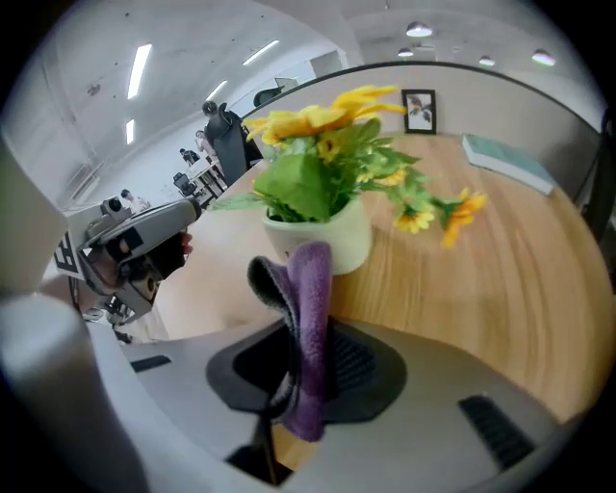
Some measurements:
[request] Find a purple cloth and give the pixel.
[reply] x=310, y=308
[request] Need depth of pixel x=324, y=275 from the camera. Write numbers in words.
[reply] Ten centimetres
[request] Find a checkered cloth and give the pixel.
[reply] No checkered cloth visible
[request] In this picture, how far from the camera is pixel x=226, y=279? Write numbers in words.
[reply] Twenty-two centimetres
